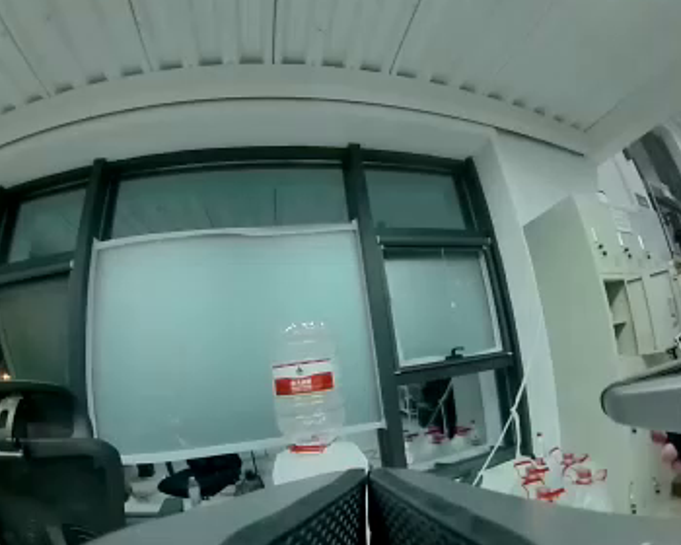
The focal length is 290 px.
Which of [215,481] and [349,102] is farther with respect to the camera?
[349,102]

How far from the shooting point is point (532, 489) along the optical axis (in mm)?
850

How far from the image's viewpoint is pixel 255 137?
5.677 ft

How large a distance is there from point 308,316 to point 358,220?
2.065 ft

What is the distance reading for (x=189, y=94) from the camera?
4.741 feet

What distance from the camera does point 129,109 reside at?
1.398 meters

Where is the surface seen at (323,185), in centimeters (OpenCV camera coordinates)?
(-10.9, -56.4, 191.5)

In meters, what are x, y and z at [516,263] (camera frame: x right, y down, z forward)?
(1.092, -0.085, 1.663)

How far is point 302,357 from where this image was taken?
0.879 meters

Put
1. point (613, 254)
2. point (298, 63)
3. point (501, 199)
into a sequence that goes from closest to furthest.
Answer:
point (613, 254) → point (298, 63) → point (501, 199)

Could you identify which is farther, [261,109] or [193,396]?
[261,109]

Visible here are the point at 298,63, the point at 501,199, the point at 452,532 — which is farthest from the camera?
the point at 501,199

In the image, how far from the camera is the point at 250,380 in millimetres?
1403

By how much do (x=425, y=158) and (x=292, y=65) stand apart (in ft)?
3.472

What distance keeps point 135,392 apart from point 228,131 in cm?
152.3

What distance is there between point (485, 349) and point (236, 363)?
58.28 inches

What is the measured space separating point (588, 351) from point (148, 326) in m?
2.263

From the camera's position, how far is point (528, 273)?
156.8cm

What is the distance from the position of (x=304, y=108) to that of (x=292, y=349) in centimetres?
137.8

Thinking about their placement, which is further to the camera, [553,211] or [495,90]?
[495,90]

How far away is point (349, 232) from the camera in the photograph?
1.769m

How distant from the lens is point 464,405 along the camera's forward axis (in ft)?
6.034

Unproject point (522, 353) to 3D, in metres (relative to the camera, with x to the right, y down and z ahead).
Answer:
(1.142, 0.476, 1.588)
